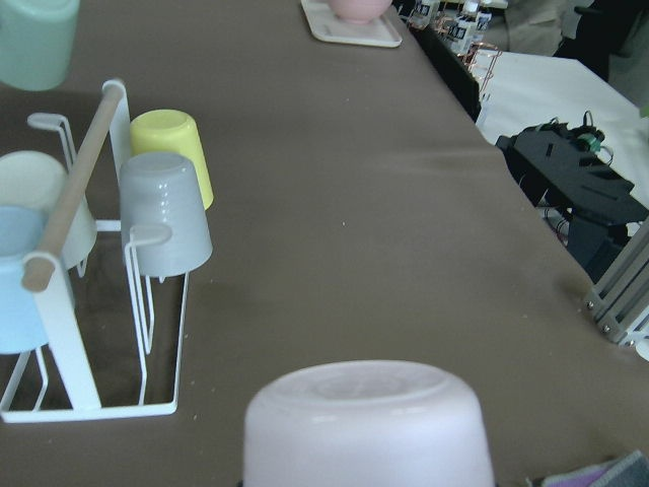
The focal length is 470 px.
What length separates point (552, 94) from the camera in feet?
4.380

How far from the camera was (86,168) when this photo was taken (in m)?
0.336

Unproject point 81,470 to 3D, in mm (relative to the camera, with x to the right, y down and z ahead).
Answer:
(-181, 169, 346)

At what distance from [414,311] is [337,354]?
105 mm

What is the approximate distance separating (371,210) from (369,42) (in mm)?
638

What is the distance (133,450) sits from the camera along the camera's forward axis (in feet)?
1.187

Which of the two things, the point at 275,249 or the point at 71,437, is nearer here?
the point at 71,437

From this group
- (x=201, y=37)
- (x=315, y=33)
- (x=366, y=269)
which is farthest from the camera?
(x=315, y=33)

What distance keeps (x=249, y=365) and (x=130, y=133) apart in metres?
0.237

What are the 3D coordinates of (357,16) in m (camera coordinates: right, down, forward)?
(0.079, -0.565, 1.175)

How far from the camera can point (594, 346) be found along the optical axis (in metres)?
0.505

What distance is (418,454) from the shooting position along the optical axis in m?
0.091

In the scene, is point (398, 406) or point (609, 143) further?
point (609, 143)

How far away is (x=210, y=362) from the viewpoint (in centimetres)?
42.8

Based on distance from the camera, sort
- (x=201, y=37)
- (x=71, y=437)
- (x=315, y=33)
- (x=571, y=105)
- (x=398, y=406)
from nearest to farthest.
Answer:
(x=398, y=406) < (x=71, y=437) < (x=201, y=37) < (x=315, y=33) < (x=571, y=105)

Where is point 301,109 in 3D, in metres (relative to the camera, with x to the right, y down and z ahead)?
(-0.042, -0.235, 0.828)

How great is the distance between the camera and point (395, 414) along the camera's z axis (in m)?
0.094

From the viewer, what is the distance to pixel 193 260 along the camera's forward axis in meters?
0.388

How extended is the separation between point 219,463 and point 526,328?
34.5cm

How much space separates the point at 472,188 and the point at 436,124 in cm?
19.8

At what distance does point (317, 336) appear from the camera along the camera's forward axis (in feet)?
1.533

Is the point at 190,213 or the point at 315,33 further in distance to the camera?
the point at 315,33

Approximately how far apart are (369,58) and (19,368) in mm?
909
